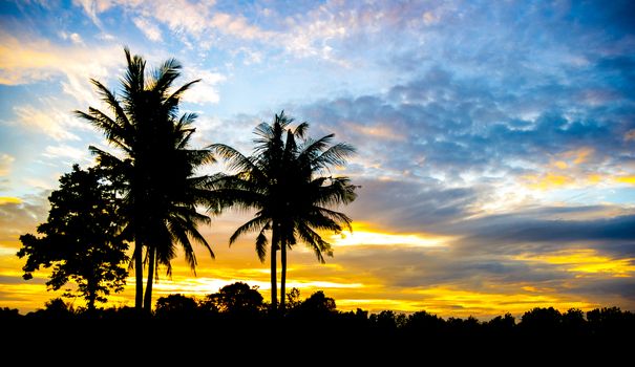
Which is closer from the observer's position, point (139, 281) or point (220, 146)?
point (139, 281)

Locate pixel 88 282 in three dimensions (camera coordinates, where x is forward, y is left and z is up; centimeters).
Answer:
(2281, 1222, -530)

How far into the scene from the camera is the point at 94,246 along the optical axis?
2278cm

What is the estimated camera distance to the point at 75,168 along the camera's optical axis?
2298 cm

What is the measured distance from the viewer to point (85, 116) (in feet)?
62.4

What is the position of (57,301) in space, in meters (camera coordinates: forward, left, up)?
(21.27, 12.96, -5.88)

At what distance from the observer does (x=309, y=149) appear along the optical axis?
77.6 feet

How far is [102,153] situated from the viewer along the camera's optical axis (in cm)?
1928

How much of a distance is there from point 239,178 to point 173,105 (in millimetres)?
5193

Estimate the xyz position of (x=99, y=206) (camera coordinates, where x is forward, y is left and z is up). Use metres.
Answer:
(23.03, 11.77, -1.22)

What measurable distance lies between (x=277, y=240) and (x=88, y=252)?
396 inches

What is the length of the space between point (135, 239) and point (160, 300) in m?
18.4

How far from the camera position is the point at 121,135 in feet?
64.8

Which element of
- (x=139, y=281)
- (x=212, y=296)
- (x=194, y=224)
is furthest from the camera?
(x=212, y=296)

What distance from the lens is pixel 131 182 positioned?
19.9 m

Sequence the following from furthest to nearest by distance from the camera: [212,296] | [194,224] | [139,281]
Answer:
[212,296] > [194,224] > [139,281]

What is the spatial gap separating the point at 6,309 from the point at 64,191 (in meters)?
15.2

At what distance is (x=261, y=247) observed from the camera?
2361cm

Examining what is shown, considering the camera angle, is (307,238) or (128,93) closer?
(128,93)

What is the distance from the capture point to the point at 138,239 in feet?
63.3

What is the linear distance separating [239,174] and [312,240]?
5.51 m

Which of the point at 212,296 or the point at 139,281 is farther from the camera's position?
the point at 212,296

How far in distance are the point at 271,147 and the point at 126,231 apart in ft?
28.6
